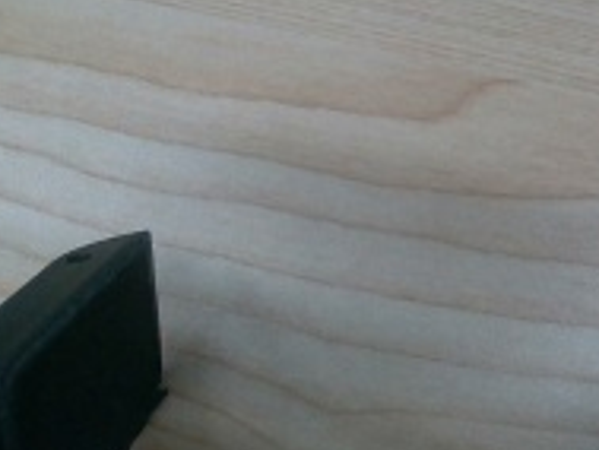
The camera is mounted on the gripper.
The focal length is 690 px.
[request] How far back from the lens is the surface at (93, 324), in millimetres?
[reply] About 77 millimetres.
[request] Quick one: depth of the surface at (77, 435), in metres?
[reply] About 0.074 metres.
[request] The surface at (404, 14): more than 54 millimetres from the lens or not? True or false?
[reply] True.
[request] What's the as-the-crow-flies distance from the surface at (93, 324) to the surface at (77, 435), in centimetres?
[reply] About 1.2 centimetres.
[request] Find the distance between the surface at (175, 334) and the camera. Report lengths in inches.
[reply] About 4.2 inches.
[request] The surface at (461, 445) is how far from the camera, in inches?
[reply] About 3.7 inches.
